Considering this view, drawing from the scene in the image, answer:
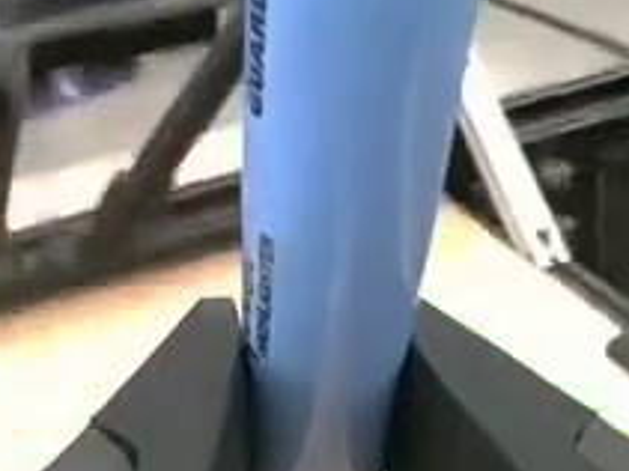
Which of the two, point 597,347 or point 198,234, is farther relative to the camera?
point 198,234

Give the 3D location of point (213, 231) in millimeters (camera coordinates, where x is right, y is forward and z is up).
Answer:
(-62, 583, 3)

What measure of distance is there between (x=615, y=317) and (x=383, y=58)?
1.493 ft

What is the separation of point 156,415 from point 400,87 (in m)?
0.032

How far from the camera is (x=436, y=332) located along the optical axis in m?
0.096

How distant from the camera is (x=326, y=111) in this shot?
0.072 m

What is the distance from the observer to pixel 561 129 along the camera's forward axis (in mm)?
657

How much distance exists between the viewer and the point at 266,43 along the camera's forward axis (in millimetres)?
71

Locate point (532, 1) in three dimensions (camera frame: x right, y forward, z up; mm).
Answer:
(771, 3506, 843)

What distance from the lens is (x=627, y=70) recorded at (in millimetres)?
729

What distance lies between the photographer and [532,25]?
130.90 inches

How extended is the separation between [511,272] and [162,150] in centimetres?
20.6

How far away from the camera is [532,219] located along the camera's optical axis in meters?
0.556

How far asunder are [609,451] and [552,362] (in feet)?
1.349

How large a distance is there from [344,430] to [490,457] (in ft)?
0.071

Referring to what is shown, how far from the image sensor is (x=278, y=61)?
7.1cm

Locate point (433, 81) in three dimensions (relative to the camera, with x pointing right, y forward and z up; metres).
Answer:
(0.009, 0.072, 0.011)

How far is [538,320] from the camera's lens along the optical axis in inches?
19.75

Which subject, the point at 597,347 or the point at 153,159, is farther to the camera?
the point at 153,159

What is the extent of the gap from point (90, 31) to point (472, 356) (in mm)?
814
